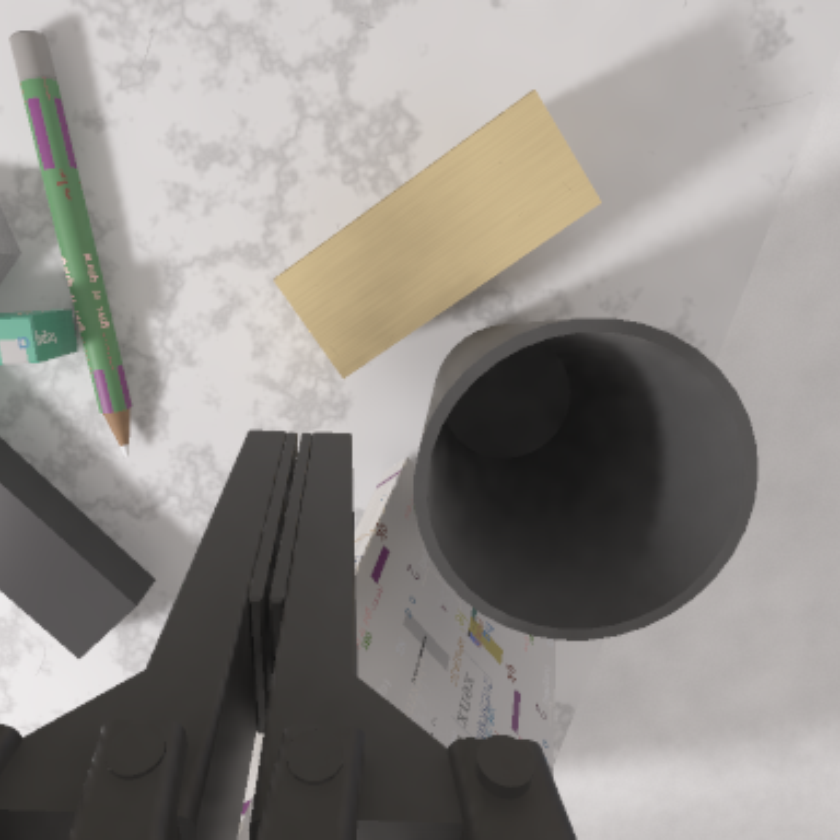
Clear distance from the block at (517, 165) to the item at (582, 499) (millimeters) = 13
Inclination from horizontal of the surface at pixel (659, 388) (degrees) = 84
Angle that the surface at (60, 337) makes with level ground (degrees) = 90
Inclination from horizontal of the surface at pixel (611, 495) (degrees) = 84
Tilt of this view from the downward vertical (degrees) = 14
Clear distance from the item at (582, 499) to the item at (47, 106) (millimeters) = 113
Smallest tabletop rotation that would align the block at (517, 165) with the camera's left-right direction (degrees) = 34
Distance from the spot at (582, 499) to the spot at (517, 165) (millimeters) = 102
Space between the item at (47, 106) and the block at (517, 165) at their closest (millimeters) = 69
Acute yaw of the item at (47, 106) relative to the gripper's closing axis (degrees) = 80
